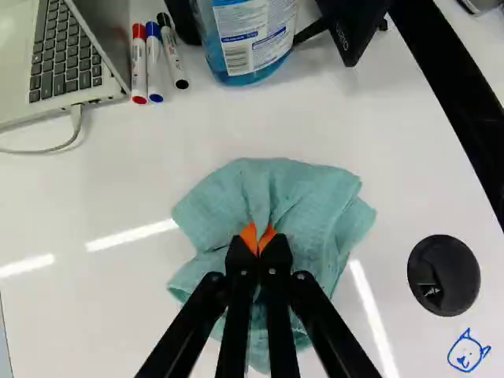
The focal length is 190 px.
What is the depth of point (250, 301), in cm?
10.9
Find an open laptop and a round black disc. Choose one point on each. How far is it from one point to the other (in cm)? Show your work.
Open laptop: at (70, 55), depth ≈ 24.8 cm
Round black disc: at (443, 276), depth ≈ 21.0 cm
Gap in the image plane ≈ 54.7 cm
Depth gap = 24.8 − 21.0 = 3.8 cm
Total distance = √(gap in the image plane² + depth gap²) = √(54.7² + 3.8²) = 54.8 cm
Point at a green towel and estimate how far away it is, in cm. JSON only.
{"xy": [316, 201], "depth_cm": 19.4}
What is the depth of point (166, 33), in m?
0.25
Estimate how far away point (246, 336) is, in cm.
9.2
